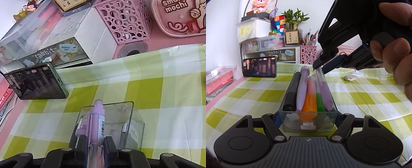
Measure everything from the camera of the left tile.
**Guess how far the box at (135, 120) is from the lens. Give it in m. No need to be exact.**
0.20 meters.

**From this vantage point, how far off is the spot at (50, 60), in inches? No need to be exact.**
Depth: 12 inches.

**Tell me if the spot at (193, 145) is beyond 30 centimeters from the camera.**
No

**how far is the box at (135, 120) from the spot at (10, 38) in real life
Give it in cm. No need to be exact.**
I'd say 23 centimeters.

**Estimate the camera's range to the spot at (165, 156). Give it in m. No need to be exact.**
It's 0.09 meters away.

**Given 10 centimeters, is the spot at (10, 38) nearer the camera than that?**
No

